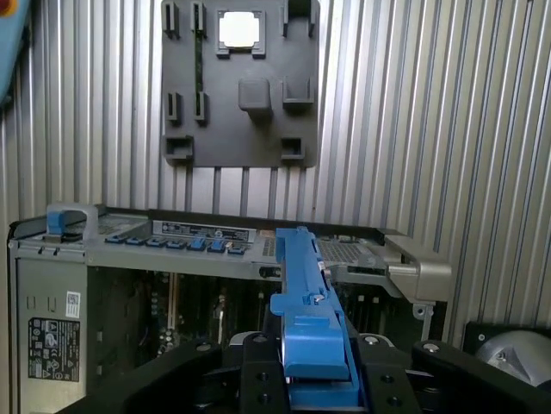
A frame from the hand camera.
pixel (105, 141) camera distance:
46.4 cm.
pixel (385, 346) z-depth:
11.0 cm.
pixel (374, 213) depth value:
47.9 cm.
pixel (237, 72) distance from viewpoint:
45.1 cm.
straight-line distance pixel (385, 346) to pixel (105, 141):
46.6 cm.
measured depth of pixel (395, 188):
47.6 cm.
